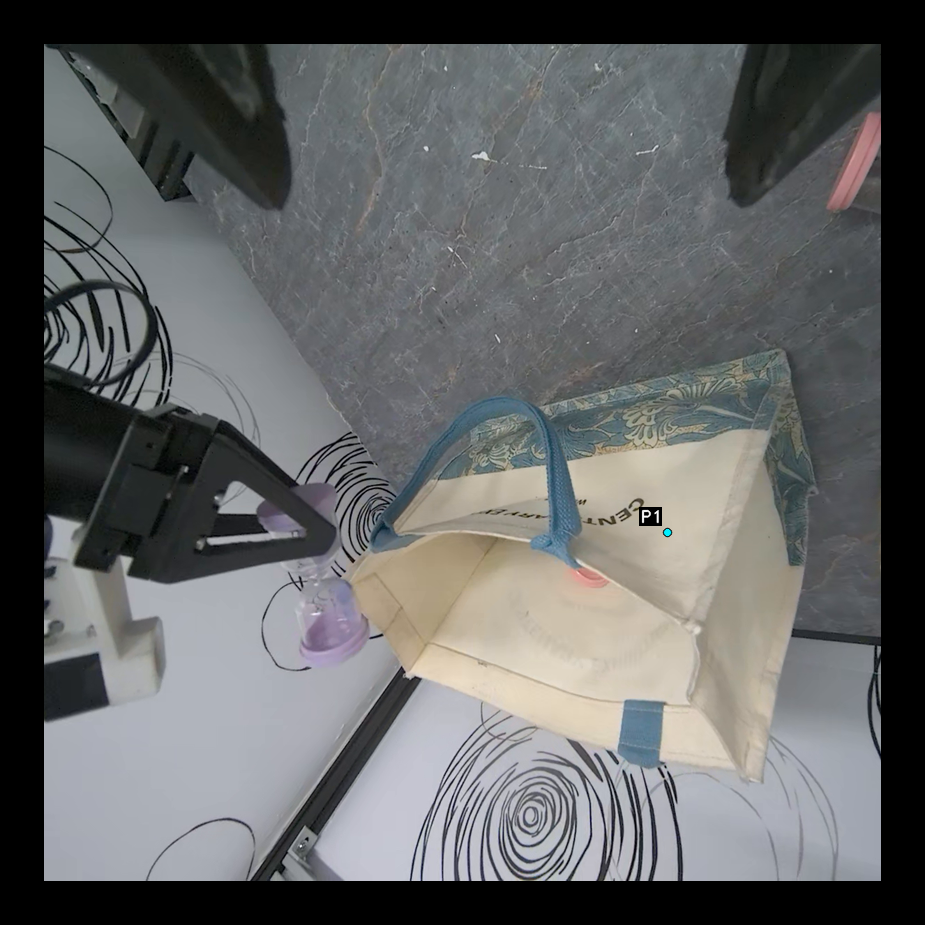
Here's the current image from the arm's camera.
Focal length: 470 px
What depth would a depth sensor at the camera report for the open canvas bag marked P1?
Around 26.7 centimetres.
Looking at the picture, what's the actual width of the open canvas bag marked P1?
Maybe 30.2 centimetres.
